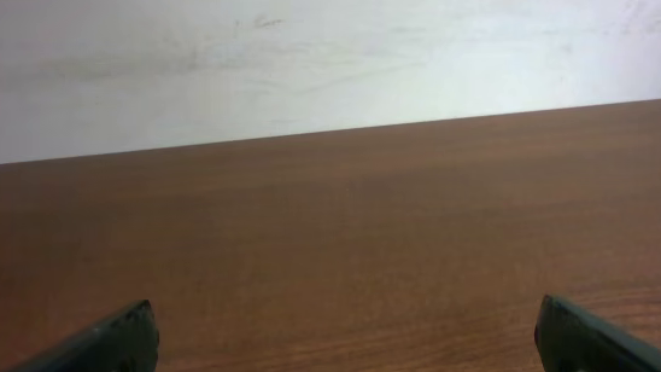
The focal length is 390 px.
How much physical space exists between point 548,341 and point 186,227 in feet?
1.323

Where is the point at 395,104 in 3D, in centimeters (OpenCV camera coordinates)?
(10.2, -12.8, 61.1)

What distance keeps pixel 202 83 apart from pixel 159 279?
1.048ft

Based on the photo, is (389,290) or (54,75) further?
(54,75)

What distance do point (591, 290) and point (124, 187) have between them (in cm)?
53.6

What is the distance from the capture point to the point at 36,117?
0.593 metres

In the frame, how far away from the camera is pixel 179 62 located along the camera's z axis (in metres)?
0.565

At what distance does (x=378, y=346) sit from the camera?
283mm

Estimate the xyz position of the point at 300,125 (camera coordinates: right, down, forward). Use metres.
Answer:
(-0.046, -0.096, 0.619)

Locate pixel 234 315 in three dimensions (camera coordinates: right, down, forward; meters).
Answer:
(-0.077, 0.105, 0.322)

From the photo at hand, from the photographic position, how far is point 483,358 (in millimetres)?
266

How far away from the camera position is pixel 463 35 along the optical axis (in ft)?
1.852

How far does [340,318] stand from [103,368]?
246mm

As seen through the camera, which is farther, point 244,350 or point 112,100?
point 112,100

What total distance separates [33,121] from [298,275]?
0.507 metres

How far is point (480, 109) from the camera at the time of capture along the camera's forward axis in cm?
62.2

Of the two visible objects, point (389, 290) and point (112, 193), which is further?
point (112, 193)

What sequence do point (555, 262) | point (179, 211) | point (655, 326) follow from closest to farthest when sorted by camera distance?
point (655, 326), point (555, 262), point (179, 211)

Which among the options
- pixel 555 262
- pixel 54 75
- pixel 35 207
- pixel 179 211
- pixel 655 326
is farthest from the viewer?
pixel 54 75

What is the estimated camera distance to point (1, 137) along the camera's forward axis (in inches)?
23.80

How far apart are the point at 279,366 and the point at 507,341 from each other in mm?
163

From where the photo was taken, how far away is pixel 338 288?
337 millimetres

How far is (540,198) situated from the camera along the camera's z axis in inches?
16.57
